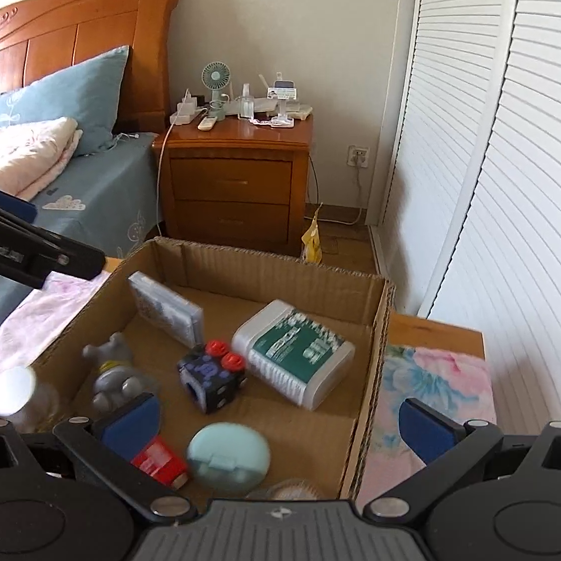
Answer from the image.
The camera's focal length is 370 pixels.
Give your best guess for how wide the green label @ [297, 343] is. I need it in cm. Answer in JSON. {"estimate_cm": 5.3}
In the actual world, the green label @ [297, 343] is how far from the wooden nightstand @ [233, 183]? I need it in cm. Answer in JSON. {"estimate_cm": 90.7}
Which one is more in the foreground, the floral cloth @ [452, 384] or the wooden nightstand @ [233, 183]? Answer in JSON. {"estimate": "floral cloth"}
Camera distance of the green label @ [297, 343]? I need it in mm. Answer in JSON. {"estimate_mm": 294}
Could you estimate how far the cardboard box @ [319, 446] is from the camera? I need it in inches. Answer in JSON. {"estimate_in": 10.6}
